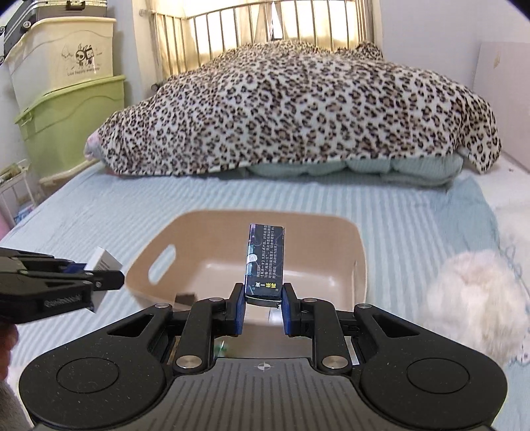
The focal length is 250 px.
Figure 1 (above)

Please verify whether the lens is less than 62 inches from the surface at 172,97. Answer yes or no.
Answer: Yes
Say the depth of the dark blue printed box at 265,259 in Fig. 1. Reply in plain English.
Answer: The depth of the dark blue printed box at 265,259 in Fig. 1 is 5.3 inches.
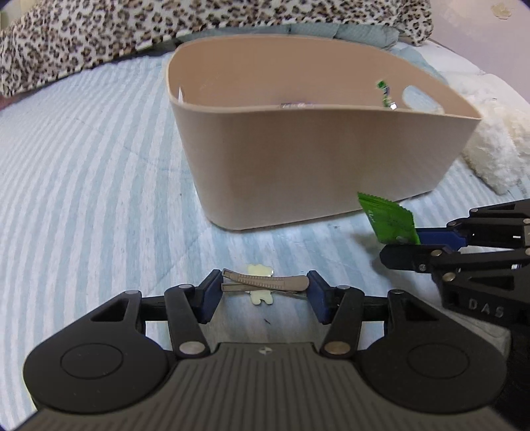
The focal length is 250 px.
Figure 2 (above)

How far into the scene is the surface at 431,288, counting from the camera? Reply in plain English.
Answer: Measured from the camera, the surface at 431,288 is 7.1 inches away.
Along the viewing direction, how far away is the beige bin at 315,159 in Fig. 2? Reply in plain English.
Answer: From where the picture was taken, the beige bin at 315,159 in Fig. 2 is about 5.8 inches away.
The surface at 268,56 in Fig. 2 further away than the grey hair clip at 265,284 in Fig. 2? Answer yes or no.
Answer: Yes
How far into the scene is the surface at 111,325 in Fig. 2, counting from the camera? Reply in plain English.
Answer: Looking through the camera, the surface at 111,325 in Fig. 2 is about 2.4 inches away.
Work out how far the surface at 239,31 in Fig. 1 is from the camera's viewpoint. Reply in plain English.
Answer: The estimated depth of the surface at 239,31 in Fig. 1 from the camera is 58.2 inches.
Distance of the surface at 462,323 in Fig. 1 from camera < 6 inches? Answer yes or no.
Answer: No
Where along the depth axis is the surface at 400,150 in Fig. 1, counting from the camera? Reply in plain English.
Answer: In camera coordinates, the surface at 400,150 in Fig. 1 has a depth of 22.5 inches.
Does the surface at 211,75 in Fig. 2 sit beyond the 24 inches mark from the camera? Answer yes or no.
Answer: No
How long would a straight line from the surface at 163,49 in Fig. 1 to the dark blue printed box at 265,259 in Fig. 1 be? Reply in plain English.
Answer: Measured point to point, the surface at 163,49 in Fig. 1 and the dark blue printed box at 265,259 in Fig. 1 are 77.2 inches apart.
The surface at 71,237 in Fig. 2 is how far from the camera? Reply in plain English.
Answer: From where the picture was taken, the surface at 71,237 in Fig. 2 is about 7.0 inches away.
